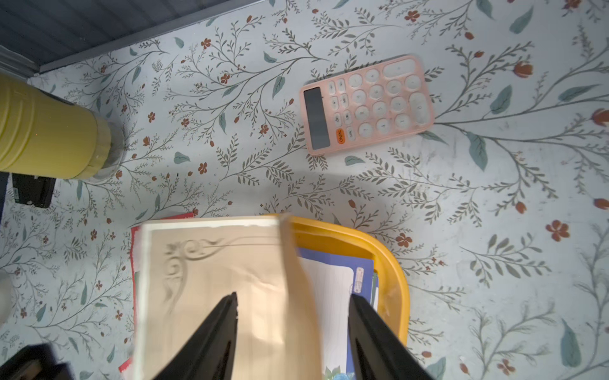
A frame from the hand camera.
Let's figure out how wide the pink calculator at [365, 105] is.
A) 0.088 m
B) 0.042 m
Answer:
A
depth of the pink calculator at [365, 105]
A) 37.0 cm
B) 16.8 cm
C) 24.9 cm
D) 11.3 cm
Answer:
C
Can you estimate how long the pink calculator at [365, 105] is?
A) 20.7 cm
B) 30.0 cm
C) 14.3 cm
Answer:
C
